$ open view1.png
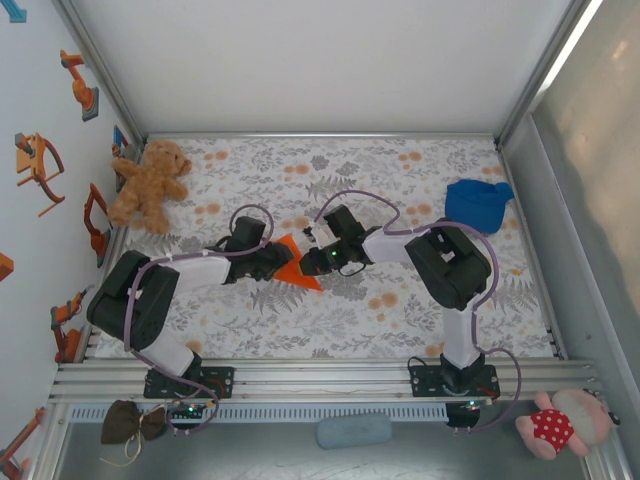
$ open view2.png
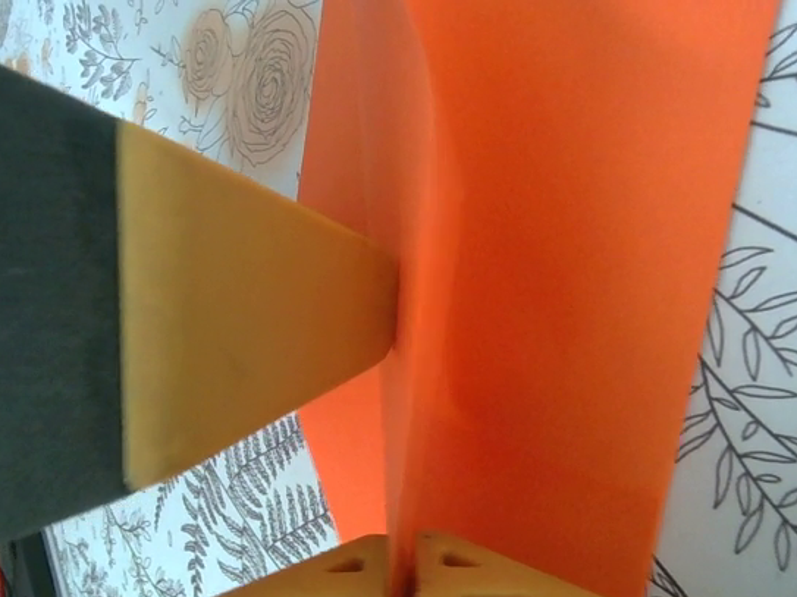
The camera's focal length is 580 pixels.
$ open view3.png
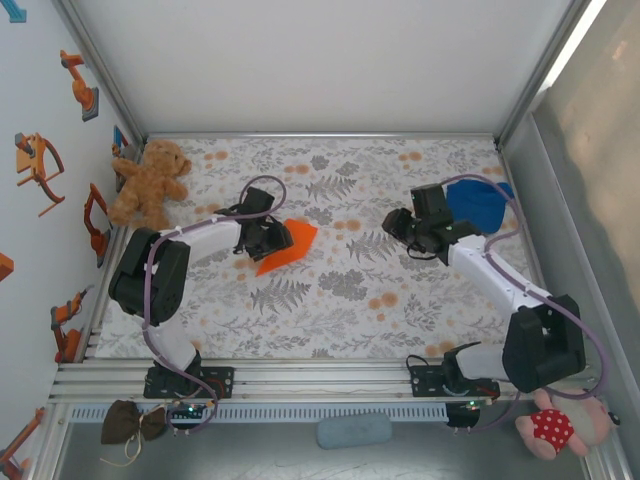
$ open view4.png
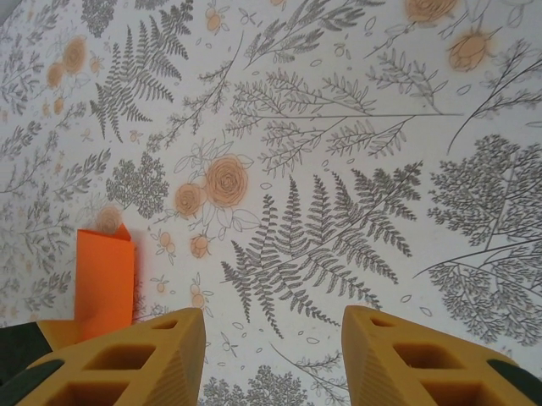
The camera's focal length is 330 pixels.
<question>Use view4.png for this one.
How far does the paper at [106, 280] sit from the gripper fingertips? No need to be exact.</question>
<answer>About 11 inches straight-line.</answer>
